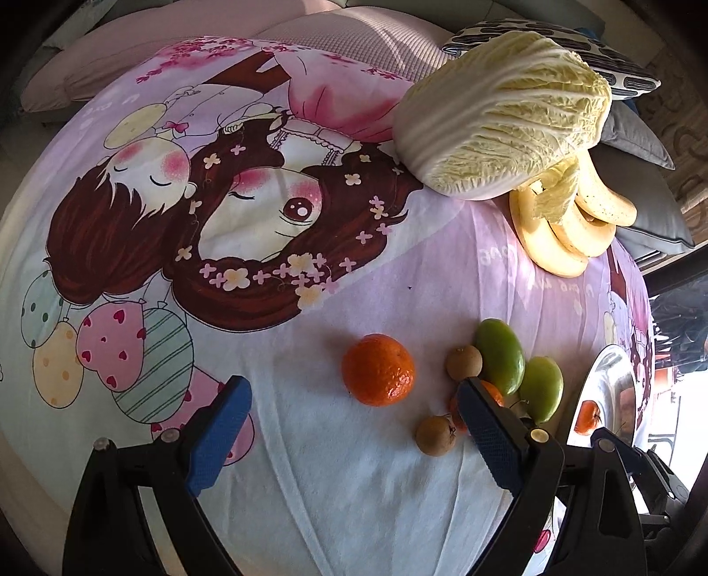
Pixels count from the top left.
the loose tangerine located at x=378, y=370 to the spot at pixel x=385, y=232 straight line ... 0.10 m
the spot at pixel x=443, y=260 to the spot at pixel x=415, y=314 straight line ... 0.05 m
the spot at pixel x=181, y=238 to the spot at pixel x=570, y=312 straight line ... 0.36 m
the spot at pixel x=125, y=236 to the spot at pixel x=274, y=379 straight line ... 0.15 m
the spot at pixel x=125, y=236 compared to the spot at pixel x=570, y=312, nearer ... the spot at pixel x=125, y=236
